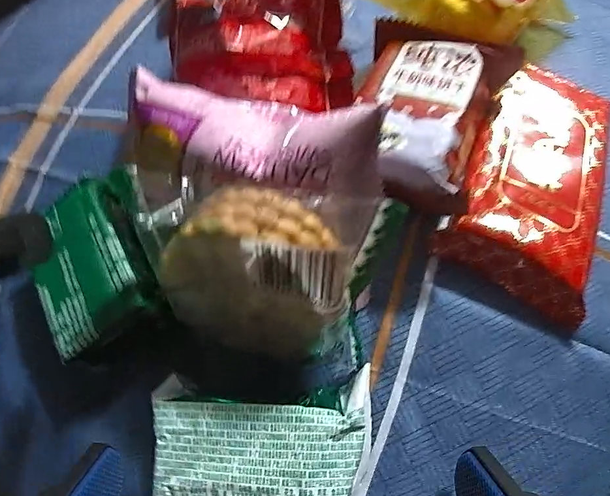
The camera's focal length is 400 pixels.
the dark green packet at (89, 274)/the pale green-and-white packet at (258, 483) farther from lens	The dark green packet.
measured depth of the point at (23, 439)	13.1 cm.
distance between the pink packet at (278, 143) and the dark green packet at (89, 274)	7.8 cm.
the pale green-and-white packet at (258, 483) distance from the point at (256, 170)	8.2 cm.
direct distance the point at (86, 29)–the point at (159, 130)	20.4 cm.
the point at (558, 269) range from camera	11.2 cm.
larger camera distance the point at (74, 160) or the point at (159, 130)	The point at (74, 160).
